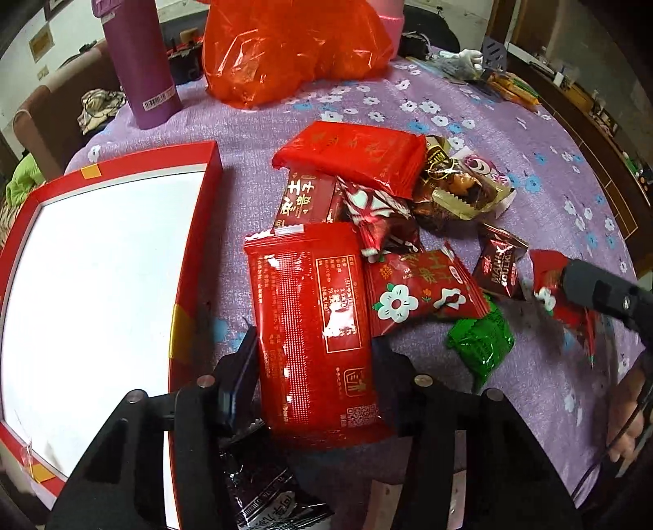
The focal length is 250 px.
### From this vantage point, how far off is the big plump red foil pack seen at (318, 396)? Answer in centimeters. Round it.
9 centimeters

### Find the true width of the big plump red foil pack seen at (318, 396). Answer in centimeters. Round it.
5 centimeters

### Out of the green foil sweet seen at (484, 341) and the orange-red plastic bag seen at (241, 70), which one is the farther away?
The orange-red plastic bag

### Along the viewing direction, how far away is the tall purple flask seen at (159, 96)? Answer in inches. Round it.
8 inches

